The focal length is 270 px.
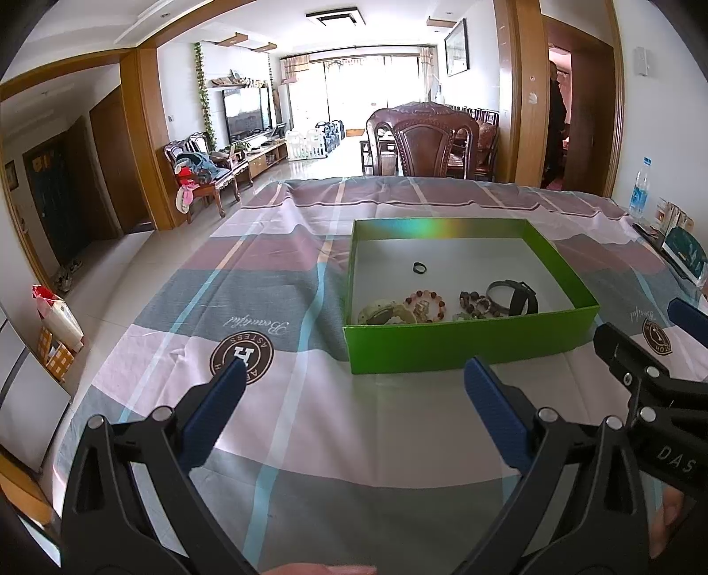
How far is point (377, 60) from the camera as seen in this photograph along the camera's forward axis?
168.89 inches

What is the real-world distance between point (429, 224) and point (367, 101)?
19.022 ft

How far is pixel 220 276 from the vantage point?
428 mm

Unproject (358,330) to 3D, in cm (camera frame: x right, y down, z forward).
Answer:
(0.3, 4.0, 22.1)

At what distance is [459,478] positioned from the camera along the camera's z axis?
0.553 ft

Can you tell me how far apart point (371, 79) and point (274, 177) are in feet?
10.379

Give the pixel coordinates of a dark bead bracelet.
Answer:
(476, 303)

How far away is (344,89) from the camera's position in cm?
466.8

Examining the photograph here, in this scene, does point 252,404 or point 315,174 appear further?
point 315,174

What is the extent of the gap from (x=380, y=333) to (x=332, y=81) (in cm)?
607.7

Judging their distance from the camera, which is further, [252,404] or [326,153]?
[326,153]

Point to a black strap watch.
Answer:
(513, 294)

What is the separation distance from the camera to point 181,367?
0.276 metres

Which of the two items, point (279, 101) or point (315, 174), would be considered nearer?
point (315, 174)

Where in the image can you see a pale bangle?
[381, 312]

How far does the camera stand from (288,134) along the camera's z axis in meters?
4.361

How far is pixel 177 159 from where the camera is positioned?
7.654 feet

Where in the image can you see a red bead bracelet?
(425, 303)

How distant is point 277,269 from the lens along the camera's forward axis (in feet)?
1.410

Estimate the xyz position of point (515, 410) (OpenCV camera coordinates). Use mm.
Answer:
(50, 41, 67)

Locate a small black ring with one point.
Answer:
[419, 266]

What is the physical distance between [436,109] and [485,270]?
2.727 feet

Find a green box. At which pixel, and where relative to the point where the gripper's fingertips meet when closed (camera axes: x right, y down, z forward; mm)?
(465, 343), offset (101, 22, 99)
